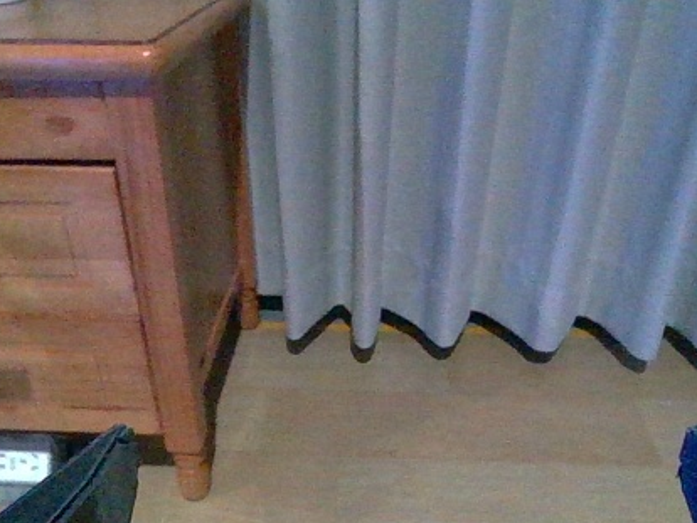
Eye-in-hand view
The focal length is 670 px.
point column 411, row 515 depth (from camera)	29.5 inches
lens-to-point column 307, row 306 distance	38.7 inches
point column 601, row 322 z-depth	37.9 inches
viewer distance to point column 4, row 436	29.8 inches
